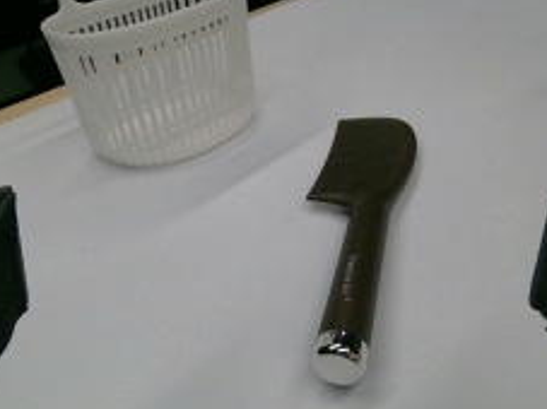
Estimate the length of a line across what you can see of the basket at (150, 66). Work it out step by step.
True span ~ 12.5 cm
Opposite edges: (51, 50), (247, 31)
Apparent span = sqrt((247 - 51)**2 + (50 - 31)**2) = 197 px
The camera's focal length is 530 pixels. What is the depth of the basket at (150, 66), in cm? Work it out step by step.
Distance from the camera = focal length * true span / apparent span = 530 * 12.5 / 197 = 33.6 cm
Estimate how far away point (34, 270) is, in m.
0.273
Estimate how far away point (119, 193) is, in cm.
32.7
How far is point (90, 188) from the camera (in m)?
0.336
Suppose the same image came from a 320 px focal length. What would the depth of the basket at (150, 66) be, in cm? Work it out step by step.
Distance from the camera = focal length * true span / apparent span = 320 * 12.5 / 197 = 20.3 cm
